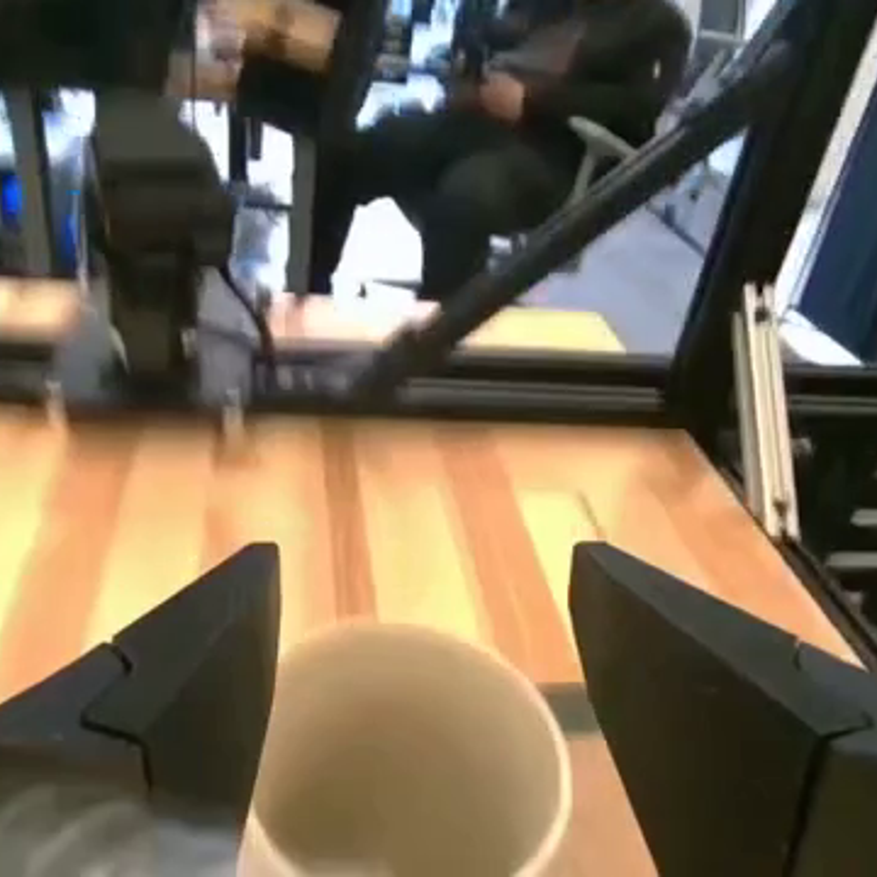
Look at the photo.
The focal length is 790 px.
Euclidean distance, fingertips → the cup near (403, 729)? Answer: It's 5.8 in.
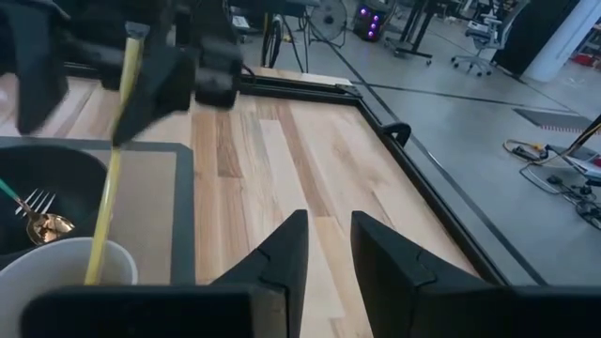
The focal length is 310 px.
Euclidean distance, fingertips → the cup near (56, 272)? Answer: It's 8.9 in.
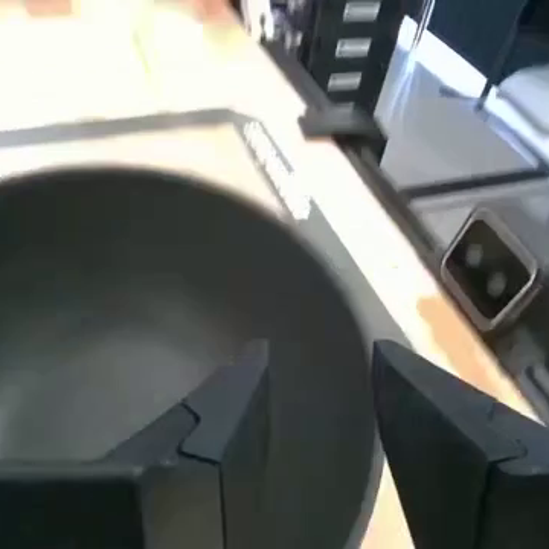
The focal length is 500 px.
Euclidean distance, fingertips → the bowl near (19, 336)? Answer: It's 5.2 in.
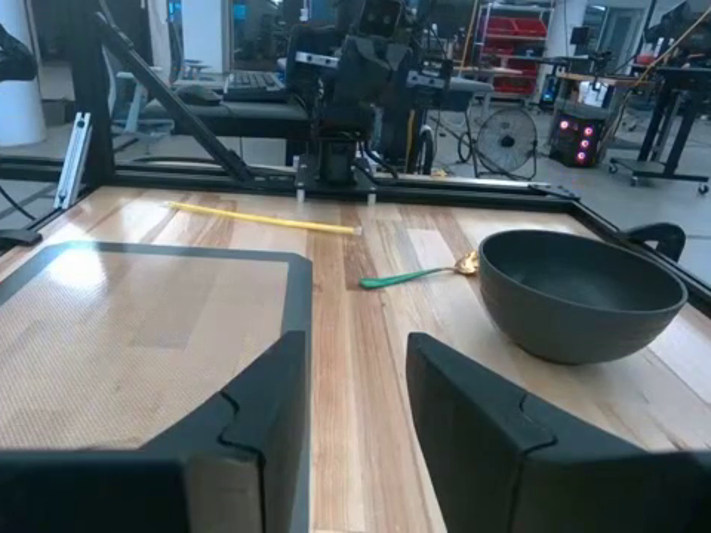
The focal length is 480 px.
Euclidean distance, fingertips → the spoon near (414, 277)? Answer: It's 16.2 in.
